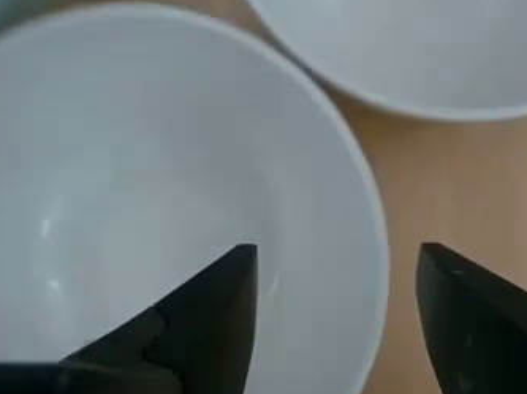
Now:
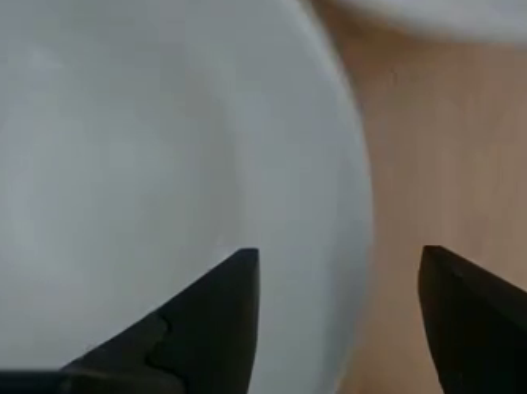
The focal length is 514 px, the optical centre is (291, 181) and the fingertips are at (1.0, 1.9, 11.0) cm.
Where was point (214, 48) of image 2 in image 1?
[267, 141]
